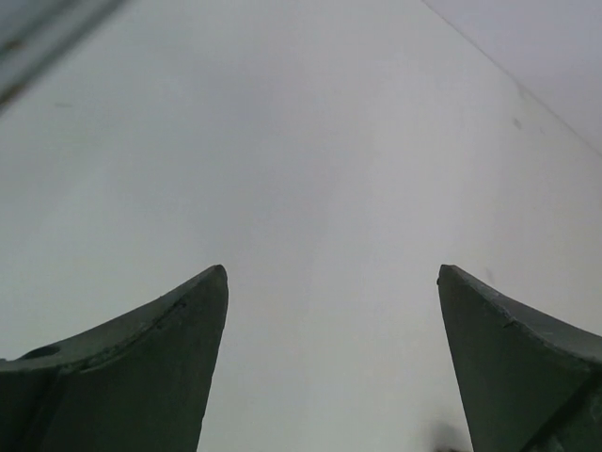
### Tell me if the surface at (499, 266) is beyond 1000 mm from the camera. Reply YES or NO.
NO

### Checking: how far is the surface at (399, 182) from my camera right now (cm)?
38.2 cm

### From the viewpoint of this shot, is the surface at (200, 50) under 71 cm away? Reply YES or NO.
YES

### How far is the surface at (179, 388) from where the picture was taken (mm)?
106 mm

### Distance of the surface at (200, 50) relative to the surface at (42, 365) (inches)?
12.8 in

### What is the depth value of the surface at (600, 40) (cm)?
43.6 cm

